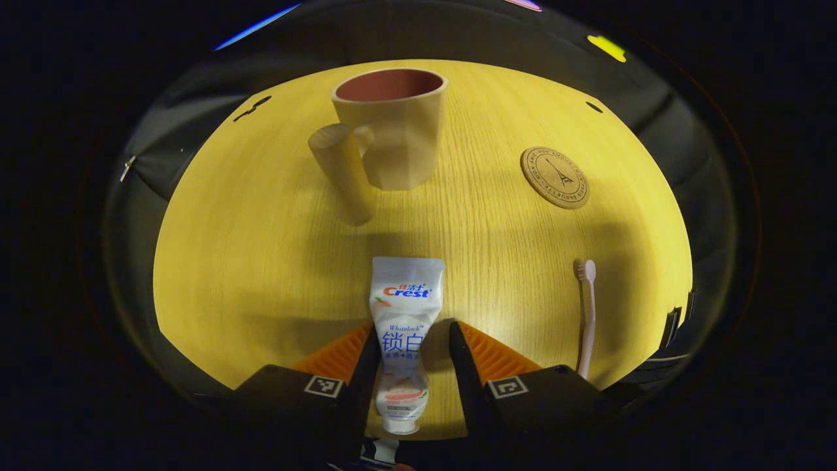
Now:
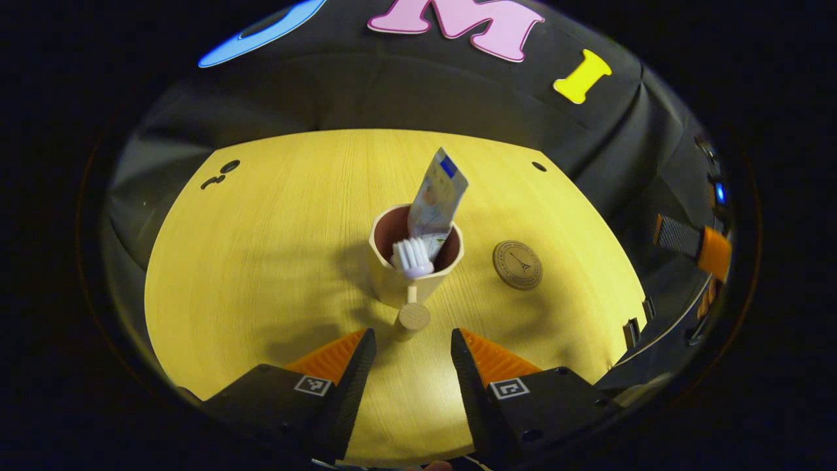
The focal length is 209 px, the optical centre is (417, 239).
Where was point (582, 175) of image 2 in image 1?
[645, 133]
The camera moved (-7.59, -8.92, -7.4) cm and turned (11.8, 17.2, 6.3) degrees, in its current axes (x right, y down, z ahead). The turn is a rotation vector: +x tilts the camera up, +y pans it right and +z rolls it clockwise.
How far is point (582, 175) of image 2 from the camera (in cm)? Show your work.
Match in image 1: (645, 133)
Lens distortion: too large to triangulate
Estimated depth ≈ 63.4 cm
